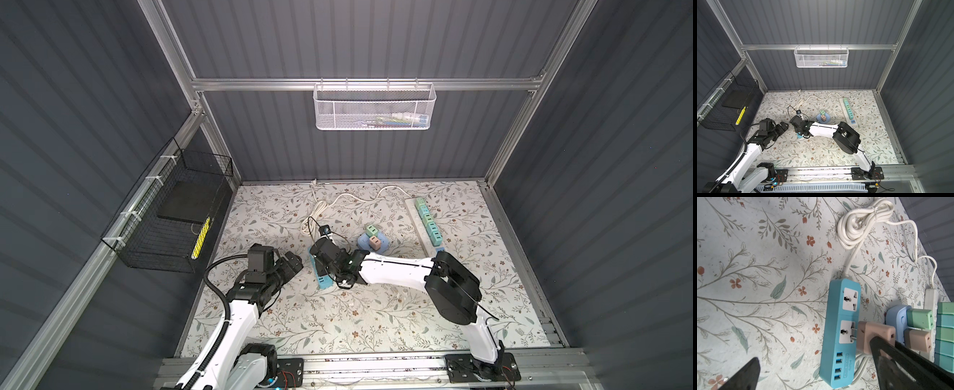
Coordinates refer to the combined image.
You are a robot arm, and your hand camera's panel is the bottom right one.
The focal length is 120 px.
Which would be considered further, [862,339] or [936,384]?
[862,339]

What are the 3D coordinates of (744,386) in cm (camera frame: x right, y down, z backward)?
(-5.0, 5.4, -7.4)

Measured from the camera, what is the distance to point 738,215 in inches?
5.74

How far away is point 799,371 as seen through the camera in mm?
186

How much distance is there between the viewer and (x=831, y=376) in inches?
7.23

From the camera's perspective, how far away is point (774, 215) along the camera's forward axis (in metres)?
0.172

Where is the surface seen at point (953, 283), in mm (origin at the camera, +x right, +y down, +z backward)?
(631, -47, -646)

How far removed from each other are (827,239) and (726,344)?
20.7cm

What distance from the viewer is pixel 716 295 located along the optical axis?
0.131 m

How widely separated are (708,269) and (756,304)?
0.060 metres

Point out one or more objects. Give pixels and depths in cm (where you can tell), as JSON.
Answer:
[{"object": "coiled white rubbery cord", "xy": [862, 224]}, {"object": "turquoise oblong plastic power strip", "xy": [841, 332], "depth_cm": 20.2}, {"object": "floral-printed table covering", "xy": [728, 269], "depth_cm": 13.8}]

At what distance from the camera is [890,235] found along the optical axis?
0.358 m

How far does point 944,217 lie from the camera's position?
0.438 m

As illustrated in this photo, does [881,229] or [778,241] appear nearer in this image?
[778,241]

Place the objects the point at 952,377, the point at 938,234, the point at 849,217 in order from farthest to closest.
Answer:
the point at 938,234 > the point at 849,217 > the point at 952,377

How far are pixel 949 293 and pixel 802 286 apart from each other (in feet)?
2.897

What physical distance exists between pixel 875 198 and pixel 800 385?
1.348 feet

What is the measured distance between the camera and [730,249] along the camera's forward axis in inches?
5.52
